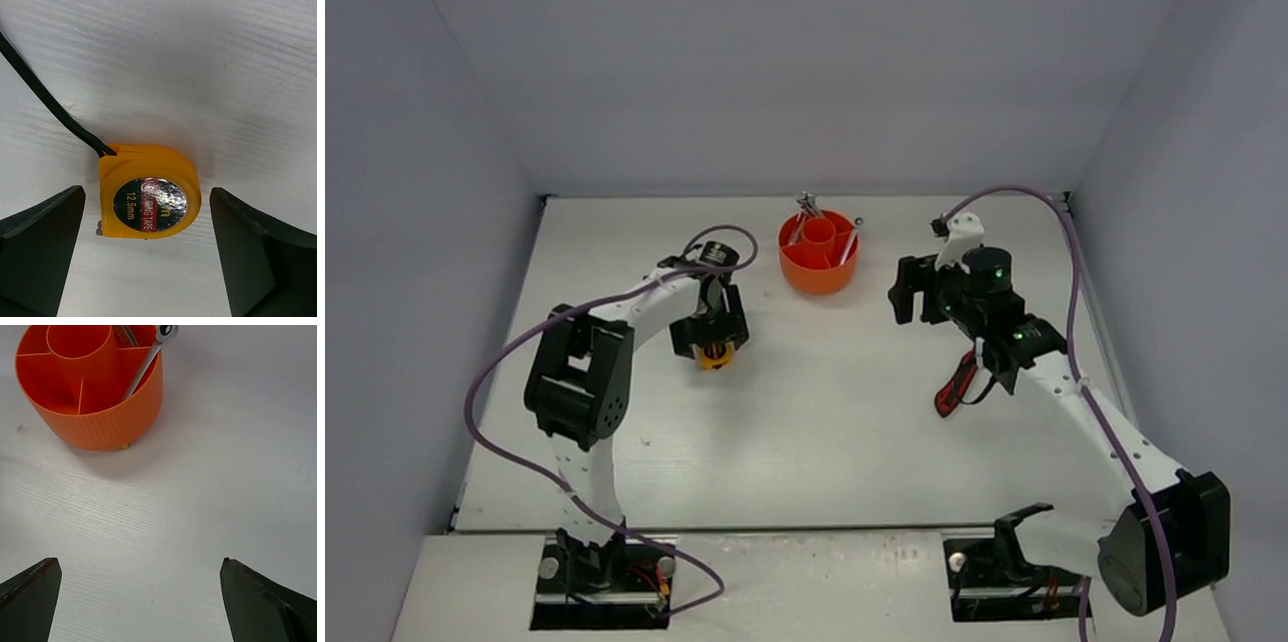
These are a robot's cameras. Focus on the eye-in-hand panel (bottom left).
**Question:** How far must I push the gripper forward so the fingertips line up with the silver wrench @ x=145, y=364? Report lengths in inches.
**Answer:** Roughly 9.4in

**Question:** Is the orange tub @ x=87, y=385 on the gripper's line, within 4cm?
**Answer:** Nope

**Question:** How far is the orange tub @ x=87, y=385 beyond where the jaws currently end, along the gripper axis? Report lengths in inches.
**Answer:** Roughly 9.0in

